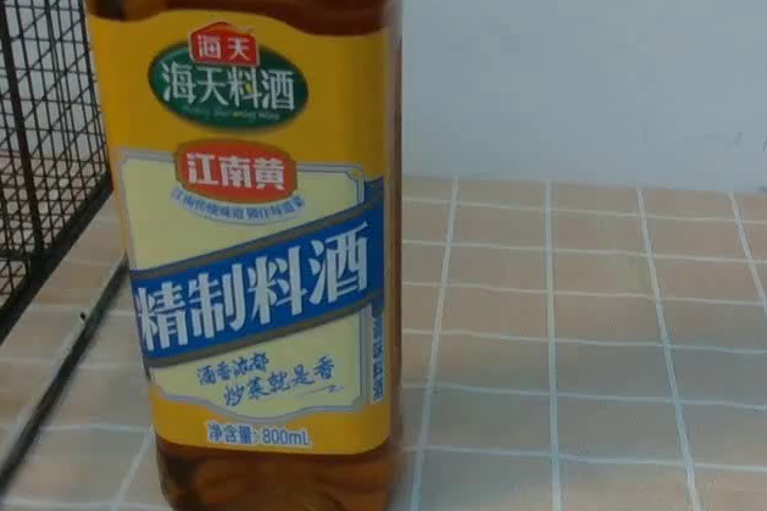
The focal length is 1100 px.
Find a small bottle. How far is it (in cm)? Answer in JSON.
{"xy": [246, 23], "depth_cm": 27.0}
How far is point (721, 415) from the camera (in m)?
0.45
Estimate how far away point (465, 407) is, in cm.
44.0
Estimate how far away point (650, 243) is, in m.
0.57
